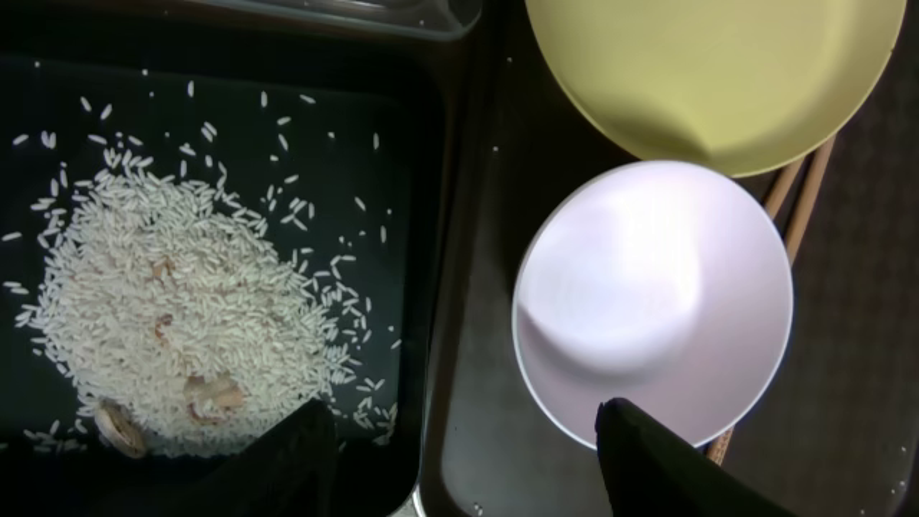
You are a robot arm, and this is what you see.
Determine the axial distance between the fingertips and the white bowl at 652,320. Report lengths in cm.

12.5 centimeters

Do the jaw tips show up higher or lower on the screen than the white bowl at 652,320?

lower

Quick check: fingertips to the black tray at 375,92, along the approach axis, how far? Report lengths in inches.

5.8 inches

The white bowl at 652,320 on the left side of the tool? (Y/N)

N

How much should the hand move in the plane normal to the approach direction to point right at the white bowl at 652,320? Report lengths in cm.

right by 9.5 centimeters, down by 5.7 centimeters

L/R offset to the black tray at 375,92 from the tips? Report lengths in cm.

left by 3.8 centimeters

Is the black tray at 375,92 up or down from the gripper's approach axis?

up

